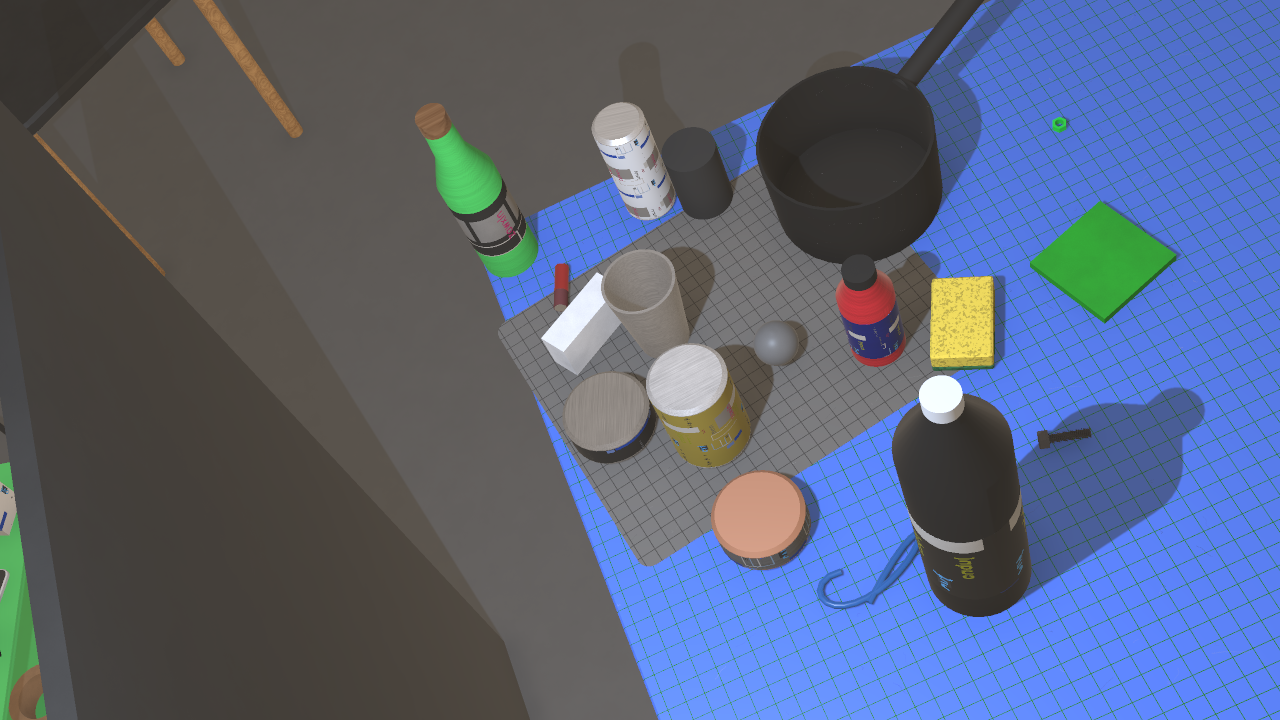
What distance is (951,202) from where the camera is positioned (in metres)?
1.578

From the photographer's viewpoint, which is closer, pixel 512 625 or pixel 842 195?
pixel 842 195

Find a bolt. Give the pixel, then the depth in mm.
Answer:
(1062, 436), 1414 mm

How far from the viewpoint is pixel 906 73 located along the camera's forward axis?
5.085 feet

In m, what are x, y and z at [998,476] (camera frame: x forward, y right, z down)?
(1.168, 0.258, 0.084)

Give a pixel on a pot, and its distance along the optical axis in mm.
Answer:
[858,154], 1631 mm

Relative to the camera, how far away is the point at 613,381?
1.534 metres

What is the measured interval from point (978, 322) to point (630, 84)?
5.224 feet

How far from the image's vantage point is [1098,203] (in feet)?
5.002

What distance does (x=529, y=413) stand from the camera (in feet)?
8.723

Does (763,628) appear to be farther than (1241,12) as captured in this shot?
No

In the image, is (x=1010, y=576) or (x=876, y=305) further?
(x=876, y=305)

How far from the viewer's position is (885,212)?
4.934 feet

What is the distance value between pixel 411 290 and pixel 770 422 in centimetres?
145.4

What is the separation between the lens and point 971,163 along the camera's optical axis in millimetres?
1595

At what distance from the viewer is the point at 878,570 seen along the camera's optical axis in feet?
4.618

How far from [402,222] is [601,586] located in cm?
84.4

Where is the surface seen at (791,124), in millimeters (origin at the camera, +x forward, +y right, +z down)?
(1610, 150, -234)

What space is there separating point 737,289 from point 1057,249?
30.6 cm
